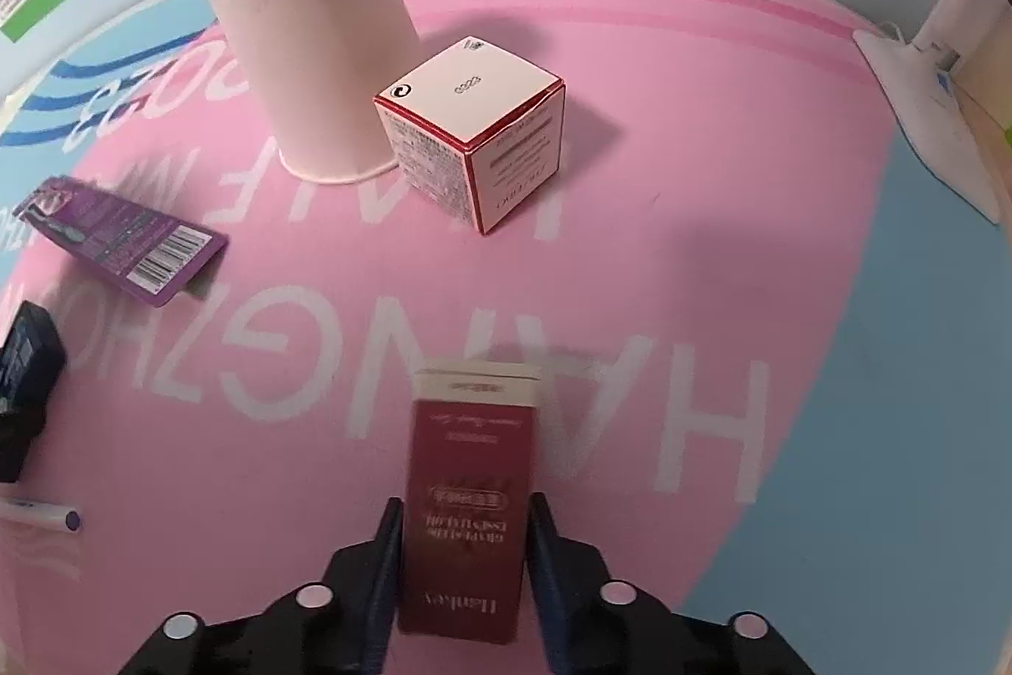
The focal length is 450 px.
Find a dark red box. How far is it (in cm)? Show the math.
Position in the image: (470, 493)
Endpoints: (404, 496), (527, 507)
Size in pixels = sqrt((527 - 404)^2 + (507 - 496)^2) = 123 px
Real size ≈ 2.8 cm
Depth = focal length * real size / size in pixels = 450 * 2.8 / 123 = 10.2 cm
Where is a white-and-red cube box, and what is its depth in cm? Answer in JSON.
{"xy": [474, 133], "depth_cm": 9.7}
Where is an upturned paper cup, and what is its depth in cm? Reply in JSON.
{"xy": [321, 70], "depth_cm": 10.2}
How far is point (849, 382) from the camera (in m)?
0.12
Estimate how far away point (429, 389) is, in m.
0.10
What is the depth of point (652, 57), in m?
0.15
